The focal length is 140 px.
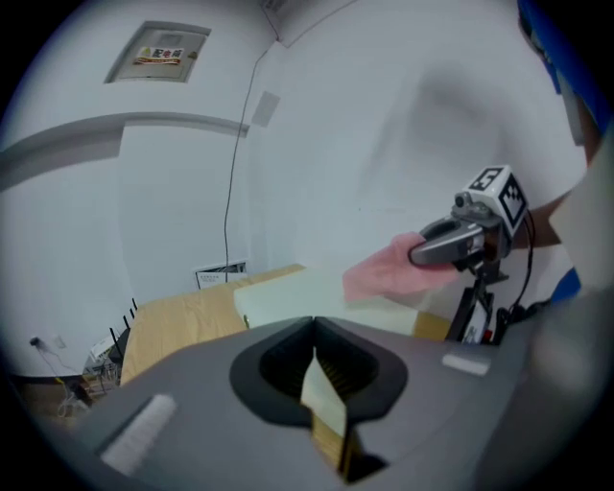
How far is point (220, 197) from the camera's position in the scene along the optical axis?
666mm

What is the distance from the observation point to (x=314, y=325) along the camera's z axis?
100 mm

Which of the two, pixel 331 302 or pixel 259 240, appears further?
pixel 259 240

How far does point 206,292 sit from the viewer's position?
0.385 metres

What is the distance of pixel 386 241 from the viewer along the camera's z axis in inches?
14.51

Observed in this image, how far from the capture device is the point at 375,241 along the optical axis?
1.281 feet

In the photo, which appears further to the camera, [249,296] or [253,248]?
[253,248]

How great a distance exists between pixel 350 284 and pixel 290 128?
0.723 m

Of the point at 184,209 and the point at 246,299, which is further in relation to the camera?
the point at 184,209

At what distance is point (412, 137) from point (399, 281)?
368 mm

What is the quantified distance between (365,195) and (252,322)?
0.420m

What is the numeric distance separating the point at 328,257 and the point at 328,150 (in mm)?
389

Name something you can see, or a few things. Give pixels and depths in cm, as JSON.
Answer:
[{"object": "cloth", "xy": [381, 274], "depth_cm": 19.7}]

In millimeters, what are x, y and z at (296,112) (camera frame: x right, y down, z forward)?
(-59, -614, 527)

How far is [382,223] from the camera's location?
0.372m

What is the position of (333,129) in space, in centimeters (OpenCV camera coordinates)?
(8.3, -40.9, 42.8)

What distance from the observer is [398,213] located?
0.337 metres

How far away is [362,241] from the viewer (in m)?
0.422
